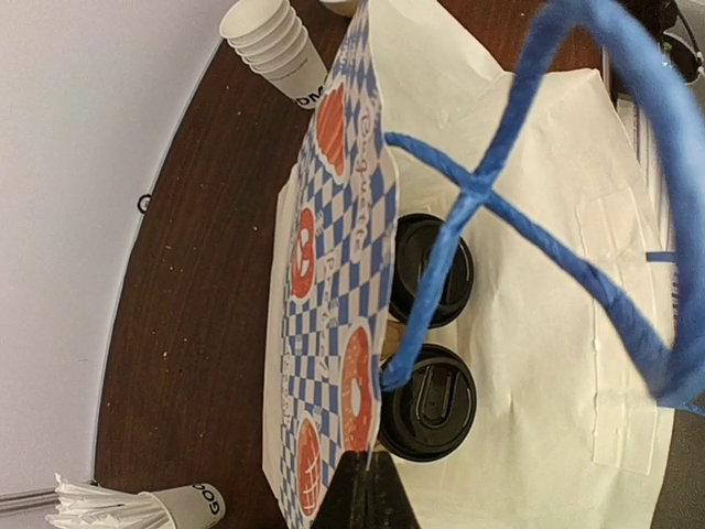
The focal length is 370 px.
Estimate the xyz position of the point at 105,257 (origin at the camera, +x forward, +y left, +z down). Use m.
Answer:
(0.581, 0.483, -0.034)

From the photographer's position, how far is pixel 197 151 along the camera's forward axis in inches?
22.81

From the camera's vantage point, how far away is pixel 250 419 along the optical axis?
444 mm

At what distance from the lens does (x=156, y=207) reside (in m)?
0.59

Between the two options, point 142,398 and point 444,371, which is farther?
point 142,398

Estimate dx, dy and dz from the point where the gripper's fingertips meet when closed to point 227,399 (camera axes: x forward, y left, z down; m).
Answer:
(0.369, 0.184, 0.115)

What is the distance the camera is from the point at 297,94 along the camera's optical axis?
459 mm

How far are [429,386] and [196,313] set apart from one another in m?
0.39

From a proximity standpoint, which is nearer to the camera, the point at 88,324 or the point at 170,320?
the point at 170,320

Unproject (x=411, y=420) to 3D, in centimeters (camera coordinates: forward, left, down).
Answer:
(24.1, -3.4, 10.0)

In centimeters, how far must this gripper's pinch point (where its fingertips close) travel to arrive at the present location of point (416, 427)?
16.1

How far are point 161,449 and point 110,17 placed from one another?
0.75 metres

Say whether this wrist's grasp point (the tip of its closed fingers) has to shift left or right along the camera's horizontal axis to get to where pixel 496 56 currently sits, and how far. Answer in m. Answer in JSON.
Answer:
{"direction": "right", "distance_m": 0.177}

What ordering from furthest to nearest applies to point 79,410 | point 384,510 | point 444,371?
point 79,410, point 444,371, point 384,510

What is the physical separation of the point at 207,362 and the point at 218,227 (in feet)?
0.65

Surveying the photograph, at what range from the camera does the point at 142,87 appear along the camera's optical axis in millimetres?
554

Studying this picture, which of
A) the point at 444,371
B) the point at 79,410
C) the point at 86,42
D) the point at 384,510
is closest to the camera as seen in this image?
the point at 384,510

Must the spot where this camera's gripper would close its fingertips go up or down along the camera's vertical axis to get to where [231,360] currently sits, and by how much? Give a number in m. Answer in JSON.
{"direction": "down", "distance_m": 0.062}

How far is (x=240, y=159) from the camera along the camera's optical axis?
0.53 meters

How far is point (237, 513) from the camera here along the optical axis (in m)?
0.43

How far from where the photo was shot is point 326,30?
0.53 metres

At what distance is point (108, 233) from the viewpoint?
1.896ft

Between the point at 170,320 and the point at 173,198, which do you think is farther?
the point at 173,198

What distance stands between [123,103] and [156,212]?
0.22 meters

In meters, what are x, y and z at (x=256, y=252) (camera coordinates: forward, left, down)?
(0.486, 0.143, -0.031)

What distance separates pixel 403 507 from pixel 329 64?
0.58 m

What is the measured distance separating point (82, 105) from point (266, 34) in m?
0.39
